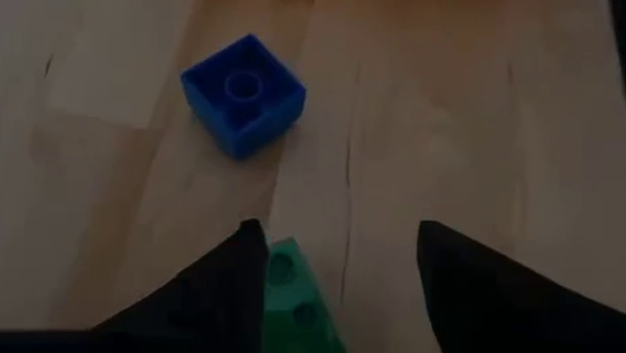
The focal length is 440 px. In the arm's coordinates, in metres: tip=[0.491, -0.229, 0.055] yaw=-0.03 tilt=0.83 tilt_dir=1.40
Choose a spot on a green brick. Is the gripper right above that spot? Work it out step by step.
Green brick: at (296, 325)
Going straight down, the gripper lands at: (316, 285)
Gap right in the image ≈ -0.009 m
Gap up in the image ≈ -0.014 m
Image right, in the arm's axes = (cos(yaw), sin(yaw)) = (cos(-0.03), sin(-0.03)) = (1.000, -0.030)
Image up, in the arm's axes = (-sin(yaw), cos(yaw)) = (0.030, 1.000)
Move = gap right × image right + gap up × image up = -0.009 × (1.000, -0.030) + (-0.014) × (0.030, 1.000) = (-0.009, -0.014) m
Goal = tip + move = (0.491, -0.229) + (-0.009, -0.014) = (0.482, -0.243) m
Length of the move = √((-0.009)² + (-0.014)²) = 0.017 m
Lined up (within 0.02 m)? 0.017 < 0.02, so yes
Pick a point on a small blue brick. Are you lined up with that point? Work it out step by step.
Small blue brick: at (243, 93)
Going straight down, the gripper lands at: (316, 285)
Gap right in the image ≈ -0.030 m
Gap up in the image ≈ 0.064 m
Image right, in the arm's axes = (cos(yaw), sin(yaw)) = (cos(-0.03), sin(-0.03)) = (1.000, -0.030)
Image up, in the arm's axes = (-sin(yaw), cos(yaw)) = (0.030, 1.000)
Move = gap right × image right + gap up × image up = -0.030 × (1.000, -0.030) + 0.064 × (0.030, 1.000) = (-0.028, 0.065) m
Goal = tip + move = (0.491, -0.229) + (-0.028, 0.065) = (0.463, -0.164) m
Length of the move = √((-0.028)² + 0.065²) = 0.071 m
Lined up (within 0.02 m)? 0.071 ≥ 0.02, so no
